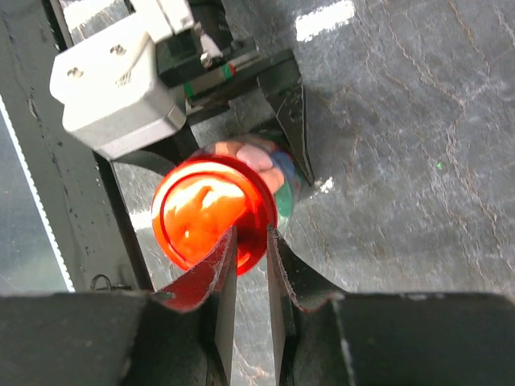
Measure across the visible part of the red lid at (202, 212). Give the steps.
True size ≈ 6.2 cm
Edges: (152, 208), (277, 219)
Size in pixels = √((277 − 152)² + (219 − 208)²) = 125 px
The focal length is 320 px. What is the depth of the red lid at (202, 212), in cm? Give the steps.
Distance from the camera = focal length × true size ÷ size in pixels = 320 × 6.2 ÷ 125 = 15.9 cm
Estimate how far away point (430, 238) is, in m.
0.242
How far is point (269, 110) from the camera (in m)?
0.265
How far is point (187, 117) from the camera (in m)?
0.226
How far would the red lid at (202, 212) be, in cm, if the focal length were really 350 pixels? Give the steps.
Distance from the camera = focal length × true size ÷ size in pixels = 350 × 6.2 ÷ 125 = 17.4 cm
